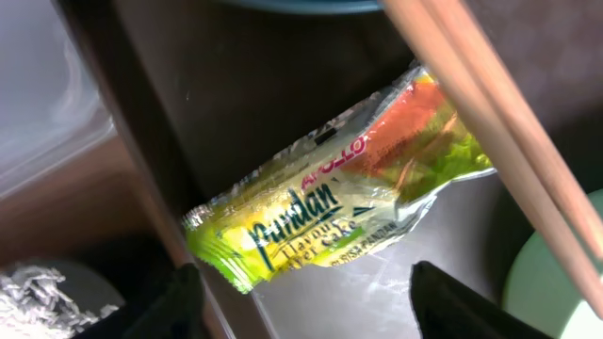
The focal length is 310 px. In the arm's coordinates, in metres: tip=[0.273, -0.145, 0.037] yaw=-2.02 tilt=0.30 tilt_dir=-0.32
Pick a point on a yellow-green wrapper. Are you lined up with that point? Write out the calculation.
Yellow-green wrapper: at (340, 196)
Where the gripper would land: (304, 237)
Gap right in the image ~ 0.015 m
Gap up in the image ~ 0.018 m
Image right, in the arm's axes = (cos(yaw), sin(yaw)) = (cos(-2.02), sin(-2.02)) = (-0.434, -0.901)
Image up, in the arm's axes = (-sin(yaw), cos(yaw)) = (0.901, -0.434)
Move = gap right * image right + gap up * image up = 0.015 * (-0.434, -0.901) + 0.018 * (0.901, -0.434) = (0.010, -0.021) m
New position = tip + move = (0.273, -0.145) + (0.010, -0.021) = (0.283, -0.166) m
Distance to move = sqrt(0.010**2 + (-0.021)**2) = 0.023 m
Lined up (within 0.02 m)? 0.023 >= 0.02, so no
